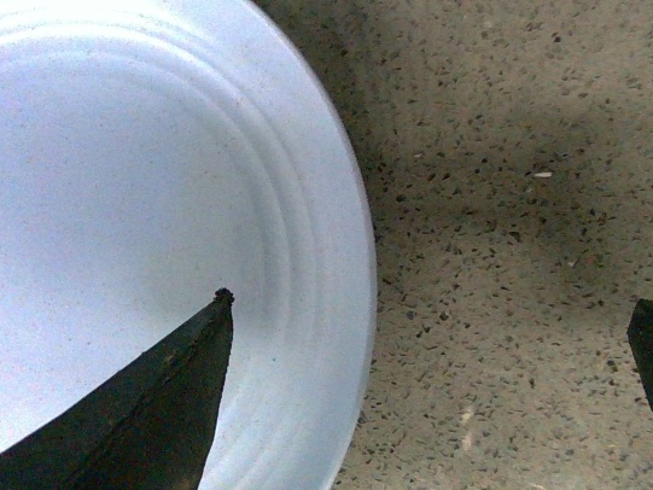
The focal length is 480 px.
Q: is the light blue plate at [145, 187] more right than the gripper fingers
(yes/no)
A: No.
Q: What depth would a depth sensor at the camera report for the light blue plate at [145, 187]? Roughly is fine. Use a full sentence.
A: As far as I can tell, the light blue plate at [145, 187] is 15 cm from the camera.
